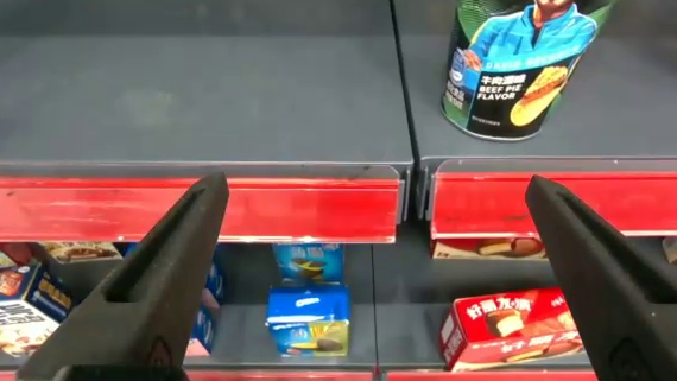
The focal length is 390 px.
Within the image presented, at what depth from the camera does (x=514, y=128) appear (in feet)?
0.69

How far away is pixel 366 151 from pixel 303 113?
2.01 inches

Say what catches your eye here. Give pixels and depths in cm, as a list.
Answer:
- red shelf rail (271,210): 22.2 cm

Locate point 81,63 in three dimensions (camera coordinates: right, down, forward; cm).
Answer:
(-18.6, -9.2, 28.8)

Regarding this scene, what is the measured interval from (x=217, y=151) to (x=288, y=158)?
42mm

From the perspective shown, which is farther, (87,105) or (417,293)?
(417,293)

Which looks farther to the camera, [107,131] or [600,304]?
[107,131]

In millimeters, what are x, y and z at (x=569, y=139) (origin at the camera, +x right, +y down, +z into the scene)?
(133, -30, 219)

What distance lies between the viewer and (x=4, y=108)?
0.26m

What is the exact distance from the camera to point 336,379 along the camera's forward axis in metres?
0.53

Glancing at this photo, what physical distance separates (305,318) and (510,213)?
0.33 meters

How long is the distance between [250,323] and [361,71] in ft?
1.37

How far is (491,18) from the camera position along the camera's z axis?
173 millimetres

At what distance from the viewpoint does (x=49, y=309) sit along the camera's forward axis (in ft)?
1.51

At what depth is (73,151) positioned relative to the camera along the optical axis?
234mm

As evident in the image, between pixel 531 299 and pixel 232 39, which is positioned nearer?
pixel 232 39

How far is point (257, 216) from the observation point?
225 mm

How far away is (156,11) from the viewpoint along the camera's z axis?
1.076 ft
